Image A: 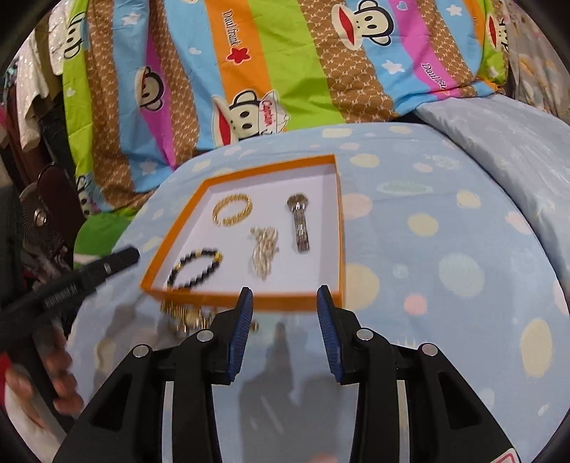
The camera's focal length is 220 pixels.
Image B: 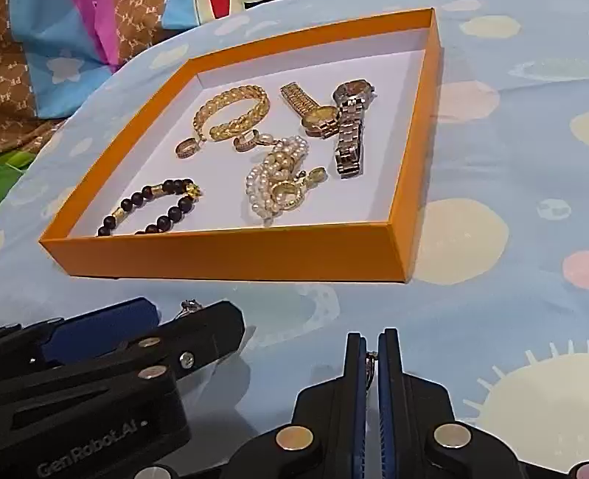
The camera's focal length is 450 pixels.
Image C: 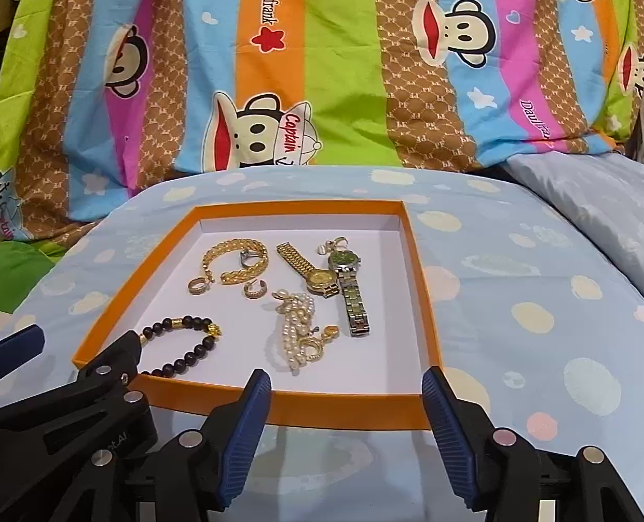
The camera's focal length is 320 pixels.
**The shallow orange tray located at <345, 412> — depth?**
0.13 meters

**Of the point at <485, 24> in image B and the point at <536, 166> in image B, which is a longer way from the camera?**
the point at <485, 24> in image B

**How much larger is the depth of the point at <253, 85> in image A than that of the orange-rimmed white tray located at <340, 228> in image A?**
0.29 meters

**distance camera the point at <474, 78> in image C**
0.55 meters

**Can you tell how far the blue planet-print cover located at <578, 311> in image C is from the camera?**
0.19 meters

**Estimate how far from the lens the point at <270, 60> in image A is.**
0.46 meters

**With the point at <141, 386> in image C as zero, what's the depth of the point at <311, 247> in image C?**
0.14 meters

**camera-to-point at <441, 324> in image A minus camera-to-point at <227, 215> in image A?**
-0.17 meters

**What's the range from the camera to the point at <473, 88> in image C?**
0.54 meters

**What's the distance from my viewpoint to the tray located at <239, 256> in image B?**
0.18 meters

